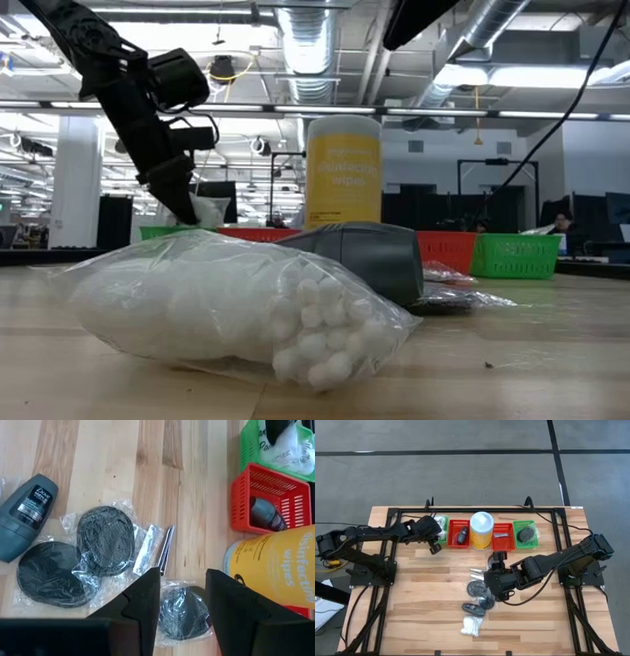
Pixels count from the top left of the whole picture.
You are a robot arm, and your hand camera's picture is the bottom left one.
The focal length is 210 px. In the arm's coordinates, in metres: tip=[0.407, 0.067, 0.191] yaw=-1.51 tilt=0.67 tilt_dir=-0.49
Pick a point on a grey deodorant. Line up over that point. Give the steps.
Grey deodorant: at (19, 515)
Spot straight below the gripper: (116, 579)
Gap right in the picture ≈ -0.111 m
Gap up in the picture ≈ 0.065 m
Picture right, in the arm's axes = (cos(yaw), sin(yaw)) = (cos(-1.51), sin(-1.51)) = (0.061, -0.998)
Picture up, in the arm's axes = (-sin(yaw), cos(yaw)) = (0.998, 0.061)
Move = gap right * picture right + gap up * picture up = -0.111 * (0.061, -0.998) + 0.065 * (0.998, 0.061) = (0.058, 0.115) m
New position = tip + move = (0.407, 0.067) + (0.058, 0.115) = (0.465, 0.182) m
Distance to move = sqrt(0.058^2 + 0.115^2) = 0.129 m
Lined up already (within 0.02 m)? 0.129 >= 0.02, so no
